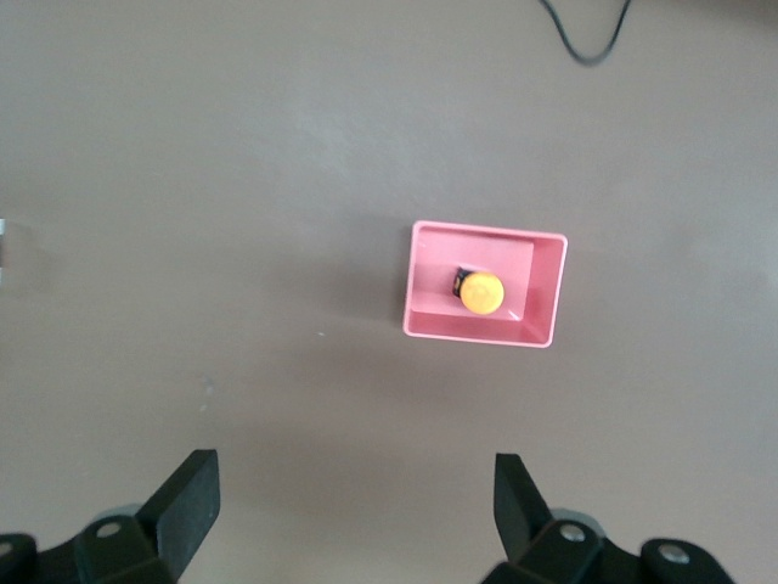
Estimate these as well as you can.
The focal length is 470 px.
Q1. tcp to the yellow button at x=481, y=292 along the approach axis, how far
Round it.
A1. 27 centimeters

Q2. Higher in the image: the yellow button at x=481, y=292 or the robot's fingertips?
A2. the yellow button at x=481, y=292

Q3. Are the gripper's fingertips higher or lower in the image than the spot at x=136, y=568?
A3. higher

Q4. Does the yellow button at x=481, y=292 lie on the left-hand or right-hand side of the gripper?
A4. right

